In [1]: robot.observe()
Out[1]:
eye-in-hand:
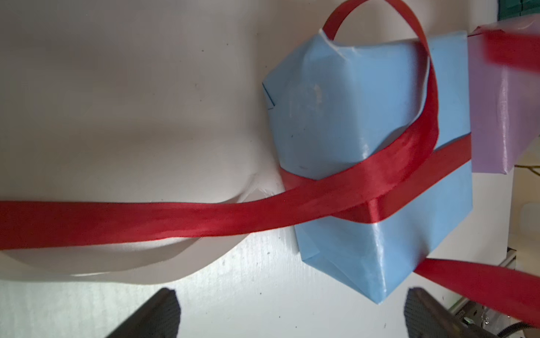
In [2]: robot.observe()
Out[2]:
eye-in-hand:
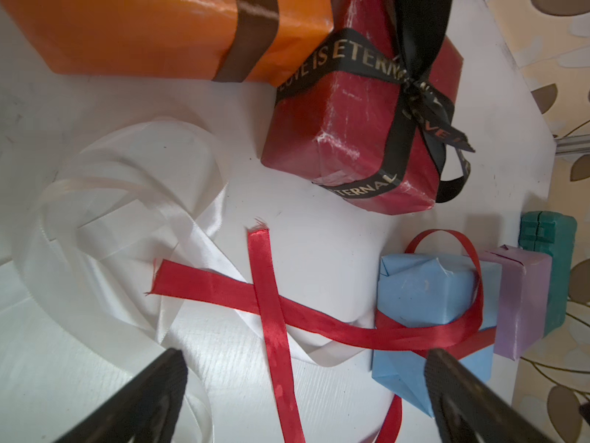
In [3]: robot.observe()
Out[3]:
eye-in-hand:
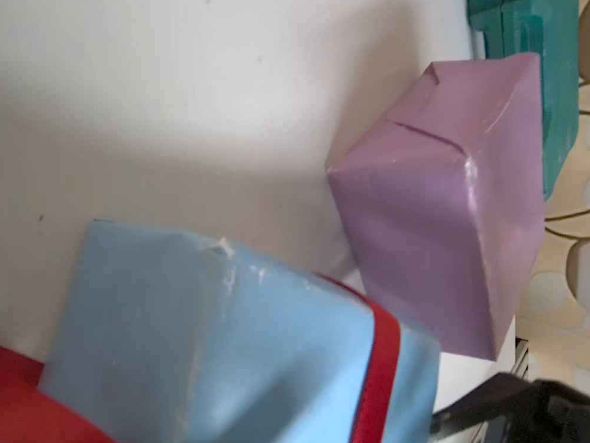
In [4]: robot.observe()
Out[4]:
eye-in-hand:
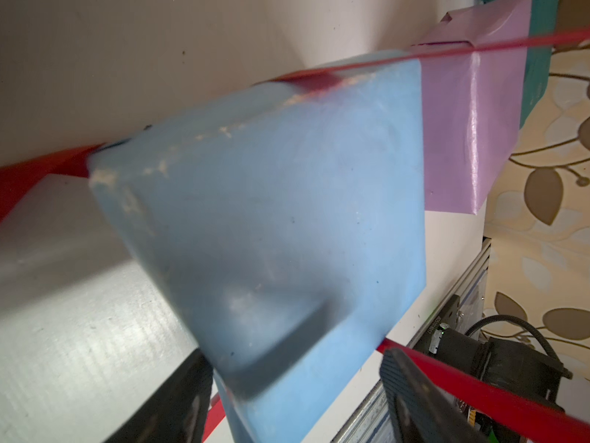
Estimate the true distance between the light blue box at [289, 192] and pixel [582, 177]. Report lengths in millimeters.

637 millimetres

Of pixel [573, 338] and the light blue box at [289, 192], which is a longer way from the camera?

pixel [573, 338]

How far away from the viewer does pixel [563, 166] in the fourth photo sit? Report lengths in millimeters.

453 millimetres

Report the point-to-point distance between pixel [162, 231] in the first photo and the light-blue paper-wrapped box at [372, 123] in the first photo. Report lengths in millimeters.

127 millimetres

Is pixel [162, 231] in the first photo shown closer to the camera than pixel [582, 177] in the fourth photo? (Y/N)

Y

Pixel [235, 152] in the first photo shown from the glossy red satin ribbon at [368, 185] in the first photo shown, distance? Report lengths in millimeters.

87 millimetres

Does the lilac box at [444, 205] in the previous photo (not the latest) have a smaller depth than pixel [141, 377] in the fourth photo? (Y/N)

N

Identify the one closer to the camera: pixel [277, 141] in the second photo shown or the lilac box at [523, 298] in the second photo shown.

pixel [277, 141] in the second photo shown

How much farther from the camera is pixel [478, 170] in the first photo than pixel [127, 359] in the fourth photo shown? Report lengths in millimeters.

111 millimetres

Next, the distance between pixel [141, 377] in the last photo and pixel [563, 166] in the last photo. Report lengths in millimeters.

690 millimetres

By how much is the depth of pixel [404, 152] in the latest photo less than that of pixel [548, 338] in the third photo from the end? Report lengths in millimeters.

473 millimetres

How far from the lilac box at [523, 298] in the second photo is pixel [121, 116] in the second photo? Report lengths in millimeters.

485 millimetres

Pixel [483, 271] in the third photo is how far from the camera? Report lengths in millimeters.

211 millimetres

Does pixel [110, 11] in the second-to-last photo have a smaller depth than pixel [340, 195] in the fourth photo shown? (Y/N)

N

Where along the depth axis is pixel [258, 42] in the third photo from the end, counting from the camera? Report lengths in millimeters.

131 millimetres

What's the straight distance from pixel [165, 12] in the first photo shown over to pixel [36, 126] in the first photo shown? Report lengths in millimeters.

80 millimetres

